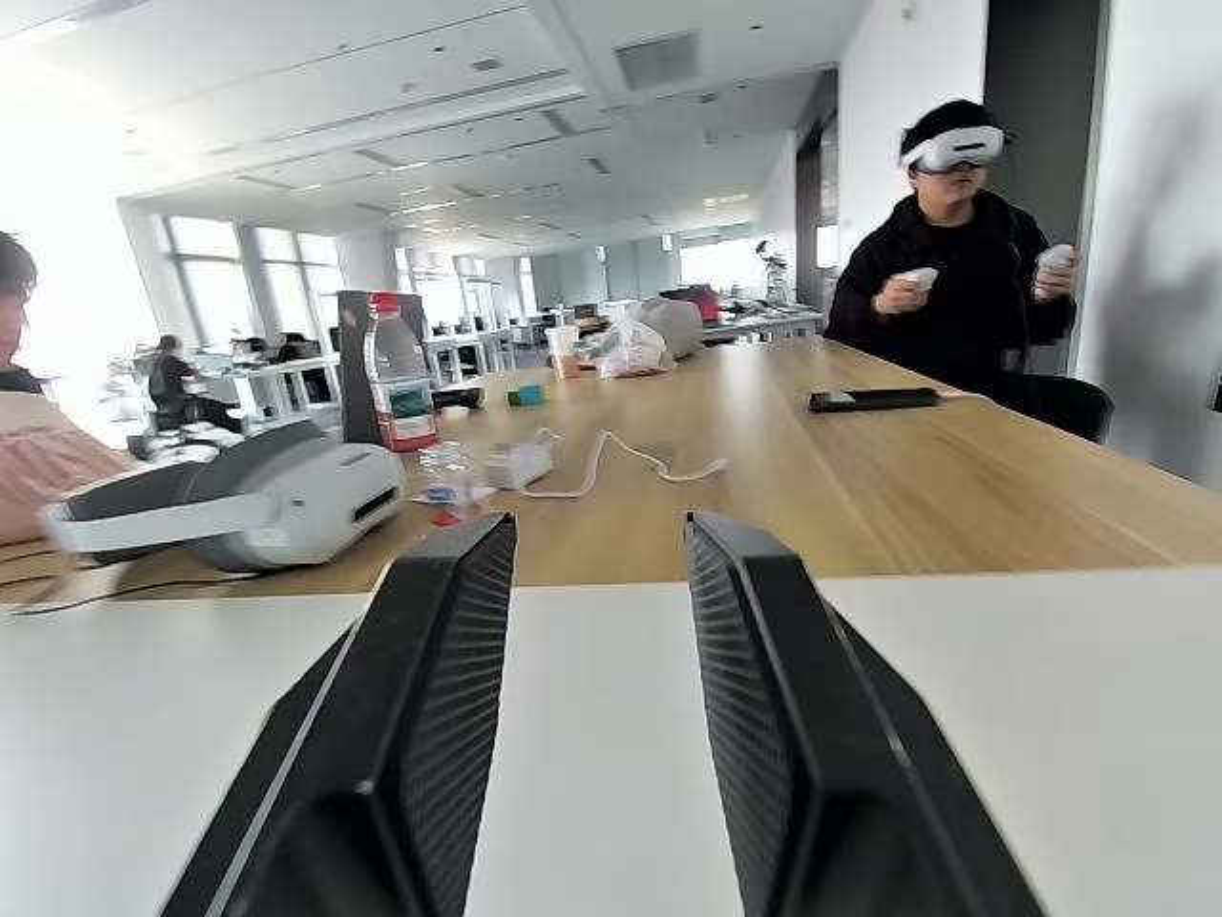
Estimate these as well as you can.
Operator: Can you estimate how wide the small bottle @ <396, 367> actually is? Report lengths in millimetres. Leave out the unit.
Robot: 67
